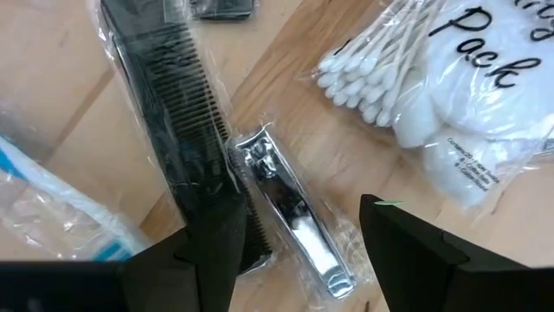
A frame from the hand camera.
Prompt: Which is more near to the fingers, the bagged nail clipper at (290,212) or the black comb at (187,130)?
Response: the bagged nail clipper

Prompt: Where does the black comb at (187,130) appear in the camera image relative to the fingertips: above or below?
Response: above

